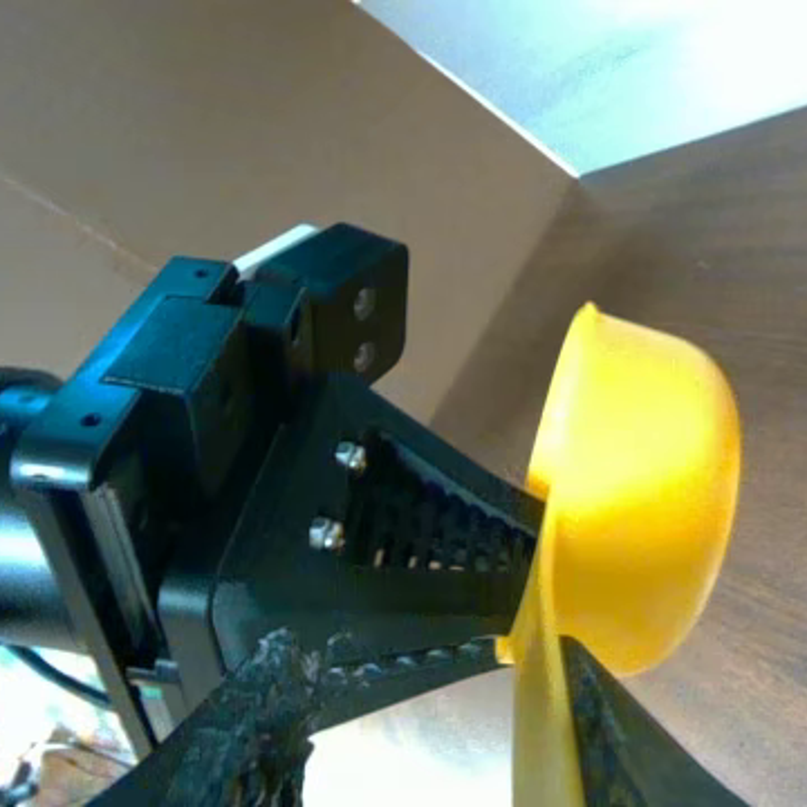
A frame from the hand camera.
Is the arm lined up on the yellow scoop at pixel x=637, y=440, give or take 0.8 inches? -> Nope.
